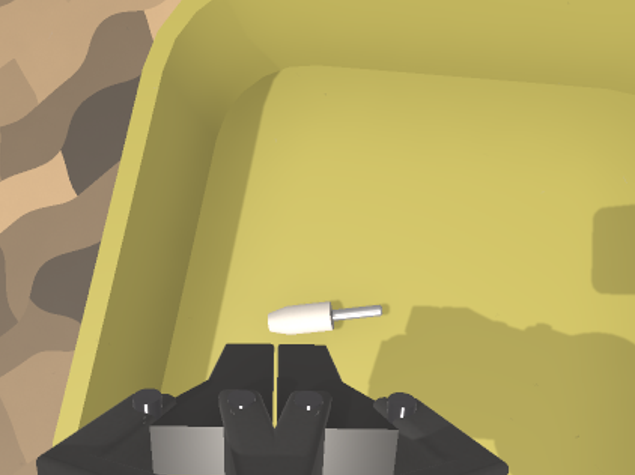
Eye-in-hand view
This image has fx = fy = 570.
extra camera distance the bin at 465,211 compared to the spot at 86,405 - 0.050 m
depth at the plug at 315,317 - 0.200 m
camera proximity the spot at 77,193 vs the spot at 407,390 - the spot at 407,390
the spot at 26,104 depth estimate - 0.254 m
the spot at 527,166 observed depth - 0.212 m
